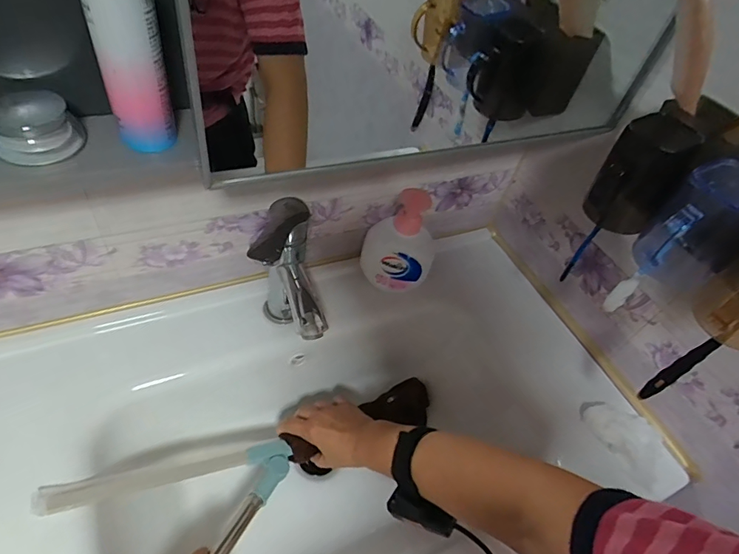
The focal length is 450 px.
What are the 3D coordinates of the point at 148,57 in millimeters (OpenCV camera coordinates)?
(-159, -158, 322)

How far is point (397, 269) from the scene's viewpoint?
2.107 feet

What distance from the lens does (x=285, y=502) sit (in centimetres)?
62.0

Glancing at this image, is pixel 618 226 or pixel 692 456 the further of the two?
pixel 692 456

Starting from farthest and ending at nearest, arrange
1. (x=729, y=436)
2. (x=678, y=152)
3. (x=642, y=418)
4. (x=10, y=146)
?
(x=642, y=418), (x=729, y=436), (x=678, y=152), (x=10, y=146)

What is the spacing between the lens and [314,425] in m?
0.545

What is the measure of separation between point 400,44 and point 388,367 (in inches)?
28.52

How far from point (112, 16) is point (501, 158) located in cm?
59.2

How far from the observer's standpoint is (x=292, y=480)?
2.042 ft

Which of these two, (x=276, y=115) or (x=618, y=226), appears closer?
(x=618, y=226)

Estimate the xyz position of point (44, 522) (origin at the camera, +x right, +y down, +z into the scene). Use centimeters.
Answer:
(-30.9, 23.4, 42.6)

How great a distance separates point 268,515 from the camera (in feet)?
2.027

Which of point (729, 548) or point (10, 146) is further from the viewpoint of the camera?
point (10, 146)

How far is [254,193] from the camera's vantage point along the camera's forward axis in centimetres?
56.0

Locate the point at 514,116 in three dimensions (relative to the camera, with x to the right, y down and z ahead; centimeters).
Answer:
(21.0, -23.2, 64.7)

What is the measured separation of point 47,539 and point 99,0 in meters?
0.464

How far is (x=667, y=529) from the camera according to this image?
26.1 cm

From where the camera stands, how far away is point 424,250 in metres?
0.646

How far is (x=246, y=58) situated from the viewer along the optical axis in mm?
788

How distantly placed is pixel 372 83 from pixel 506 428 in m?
0.896

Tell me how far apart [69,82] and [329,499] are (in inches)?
22.14

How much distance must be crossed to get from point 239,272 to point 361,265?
0.592 feet

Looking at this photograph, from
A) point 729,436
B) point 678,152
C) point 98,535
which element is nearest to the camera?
point 678,152
